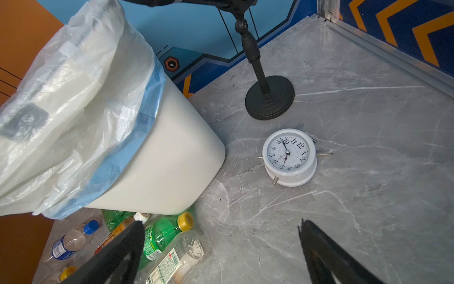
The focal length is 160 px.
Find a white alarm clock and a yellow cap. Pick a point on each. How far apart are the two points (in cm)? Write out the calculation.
White alarm clock: at (289, 147), depth ≈ 27.1 cm
Yellow cap: at (185, 220), depth ≈ 30.1 cm
Offset across the image ≈ 22.5 cm
Depth offset = 30.1 - 27.1 = 3.0 cm
Distance = √(offset across the image² + depth offset²) = √(22.5² + 3.0²) = 22.7 cm
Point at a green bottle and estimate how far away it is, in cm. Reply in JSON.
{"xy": [161, 231], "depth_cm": 30.2}
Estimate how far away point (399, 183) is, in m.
0.21
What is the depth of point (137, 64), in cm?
16.9
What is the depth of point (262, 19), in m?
0.46
